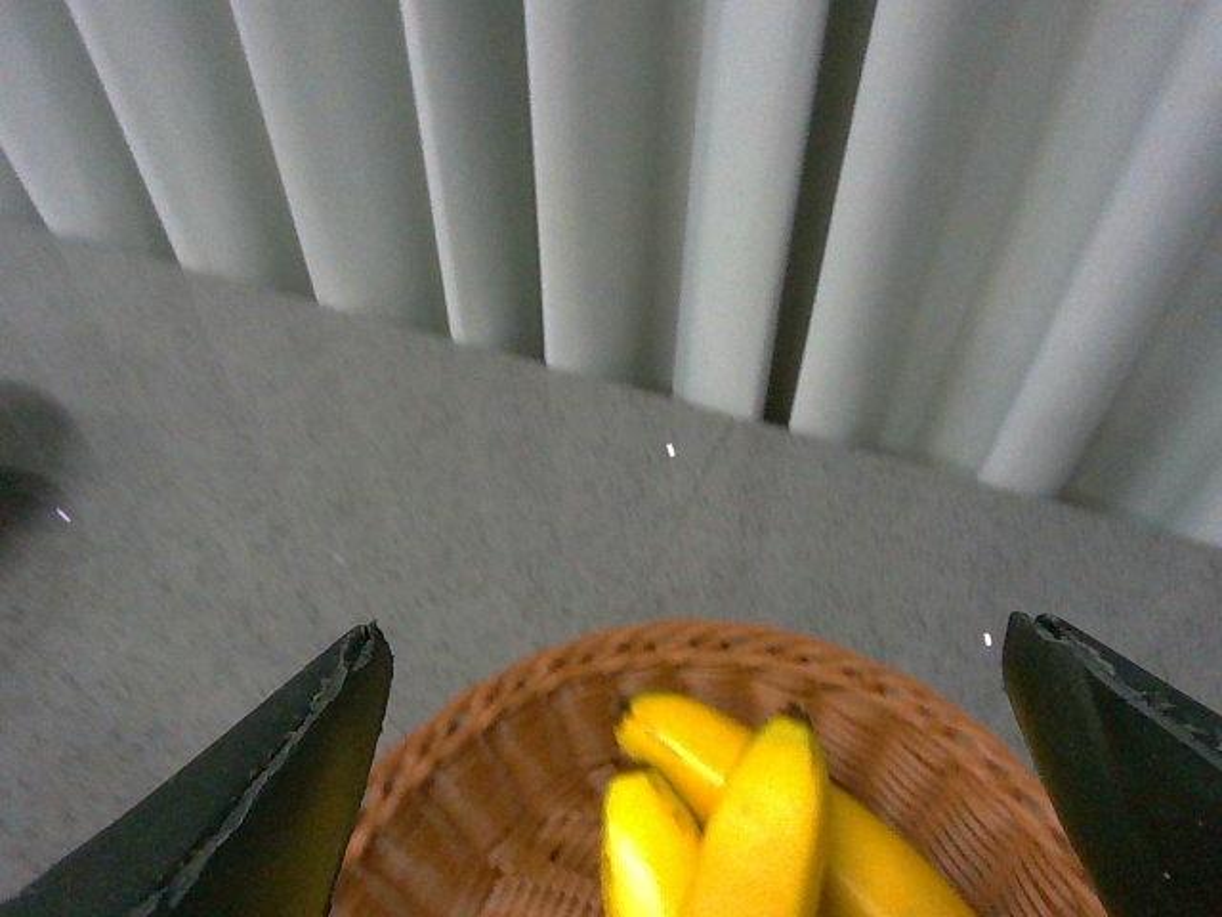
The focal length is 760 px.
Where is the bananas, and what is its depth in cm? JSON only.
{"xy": [755, 831], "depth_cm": 21.7}
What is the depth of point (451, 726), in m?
0.26
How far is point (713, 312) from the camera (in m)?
0.46
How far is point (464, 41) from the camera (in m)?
0.41
